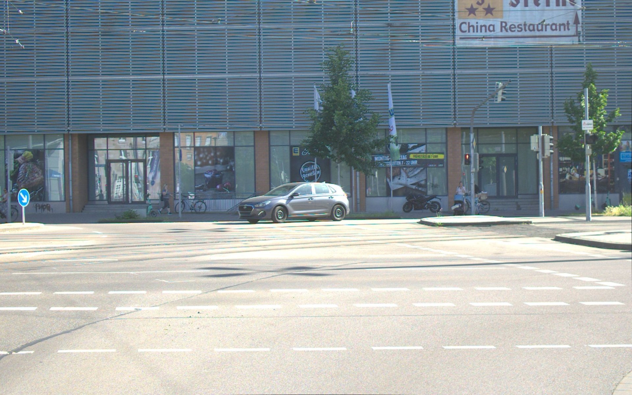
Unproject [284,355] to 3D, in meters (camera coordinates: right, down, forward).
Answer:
(-0.26, 1.43, 10.01)

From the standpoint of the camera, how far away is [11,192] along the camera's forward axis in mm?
54941

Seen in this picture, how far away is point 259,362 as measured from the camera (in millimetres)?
9525

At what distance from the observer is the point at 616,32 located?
62.1 metres

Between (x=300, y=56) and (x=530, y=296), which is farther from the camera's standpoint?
(x=300, y=56)

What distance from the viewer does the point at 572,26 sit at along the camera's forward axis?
6175cm

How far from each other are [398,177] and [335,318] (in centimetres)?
5076

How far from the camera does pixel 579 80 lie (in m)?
61.8

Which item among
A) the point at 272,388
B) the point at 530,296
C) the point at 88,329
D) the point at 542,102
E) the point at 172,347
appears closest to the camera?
the point at 272,388

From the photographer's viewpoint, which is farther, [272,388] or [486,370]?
[486,370]

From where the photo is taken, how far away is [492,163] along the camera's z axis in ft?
213

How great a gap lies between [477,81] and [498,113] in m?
2.12

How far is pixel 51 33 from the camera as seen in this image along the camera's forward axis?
63.1m

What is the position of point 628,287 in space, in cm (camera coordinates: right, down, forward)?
(438, 129, 1569)

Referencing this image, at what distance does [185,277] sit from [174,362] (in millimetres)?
7445

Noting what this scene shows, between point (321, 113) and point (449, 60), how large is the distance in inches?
473

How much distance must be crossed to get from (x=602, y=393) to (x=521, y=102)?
5479cm

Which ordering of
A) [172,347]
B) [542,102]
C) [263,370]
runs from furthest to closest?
[542,102] > [172,347] > [263,370]

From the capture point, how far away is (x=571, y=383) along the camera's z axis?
8.71 metres

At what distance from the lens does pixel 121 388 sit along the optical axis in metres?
8.31

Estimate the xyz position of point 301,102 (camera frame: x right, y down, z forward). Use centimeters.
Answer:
(-72, -500, 6241)

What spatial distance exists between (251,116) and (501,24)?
14626mm

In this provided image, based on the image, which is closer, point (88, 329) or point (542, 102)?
point (88, 329)
